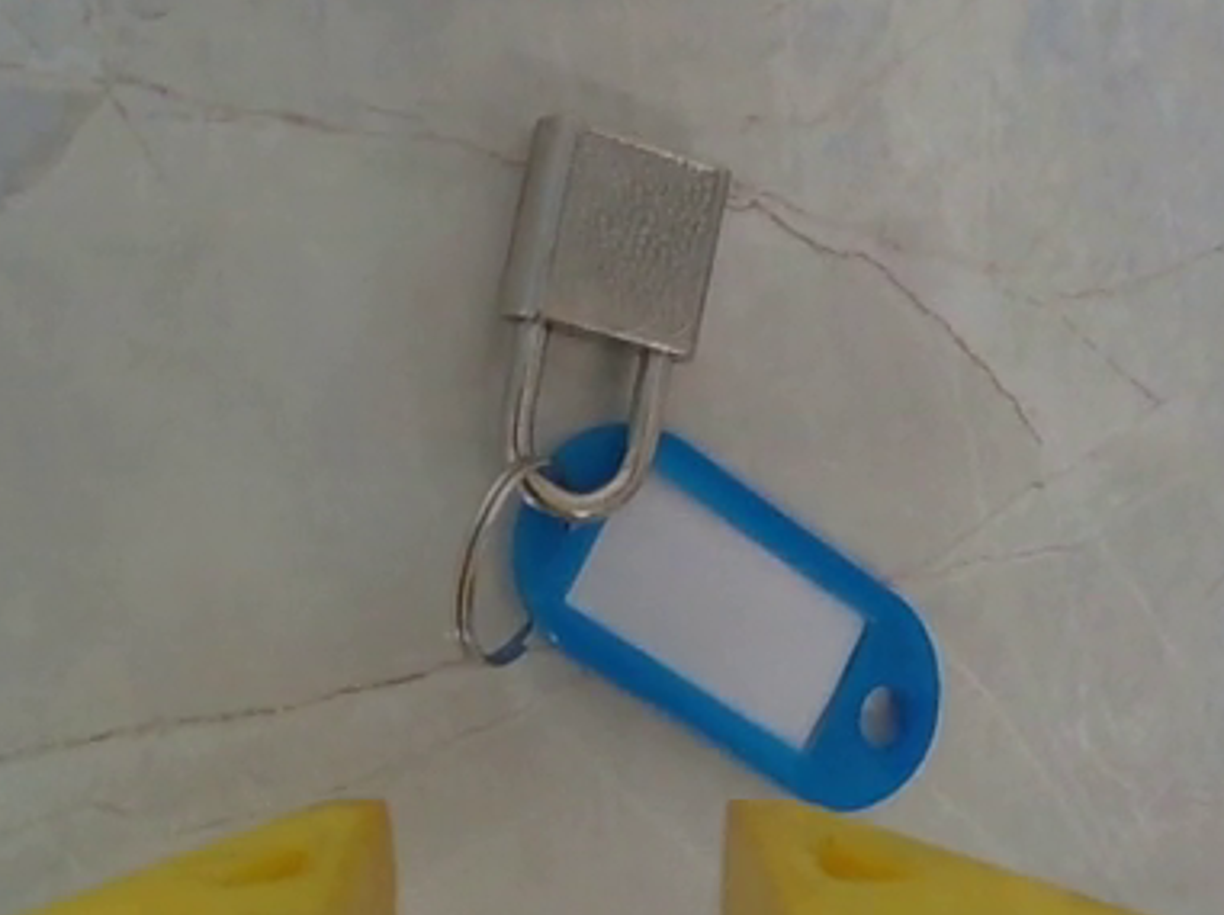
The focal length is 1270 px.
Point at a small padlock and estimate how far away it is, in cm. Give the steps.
Pixel: (618, 219)
Opposite edges: (555, 515), (636, 141)
Size in pixels = sqrt((636 - 555)^2 + (515 - 141)^2) = 383 px
Actual size ≈ 3.2 cm
Depth = focal length * actual size / size in pixels = 1270 * 3.2 / 383 = 10.6 cm
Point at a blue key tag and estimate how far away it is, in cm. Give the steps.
Pixel: (698, 595)
Opposite edges: (668, 711), (802, 523)
Size in pixels = sqrt((802 - 668)^2 + (711 - 523)^2) = 231 px
Actual size ≈ 2.2 cm
Depth = focal length * actual size / size in pixels = 1270 * 2.2 / 231 = 12.1 cm
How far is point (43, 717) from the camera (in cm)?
9.7
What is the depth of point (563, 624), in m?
0.11
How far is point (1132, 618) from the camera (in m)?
0.14
